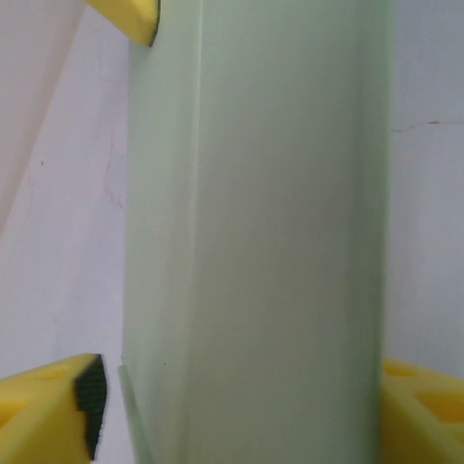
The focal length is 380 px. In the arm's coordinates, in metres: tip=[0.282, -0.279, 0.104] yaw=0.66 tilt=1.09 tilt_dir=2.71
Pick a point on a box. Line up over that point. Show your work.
Box: at (256, 242)
Spot straight below the gripper: (367, 389)
Offset right in the image ≈ 0.031 m, after correcting for the viewing angle (in raw pixels, the point is left of the landing spot)
Offset up in the image ≈ 0.016 m
Image right, in the arm's axes = (cos(yaw), sin(yaw)) = (cos(0.66), sin(0.66)) = (0.790, 0.613)
Image up, in the arm's axes = (-sin(yaw), cos(yaw)) = (-0.613, 0.790)
Move = offset right × image right + offset up × image up = 0.031 × (0.790, 0.613) + 0.016 × (-0.613, 0.790) = (0.015, 0.032) m
New position = tip + move = (0.282, -0.279) + (0.015, 0.032) = (0.297, -0.247) m
Distance to move = √(0.015² + 0.032²) = 0.035 m
Lined up already (within 0.02 m)? 0.035 ≥ 0.02, so no
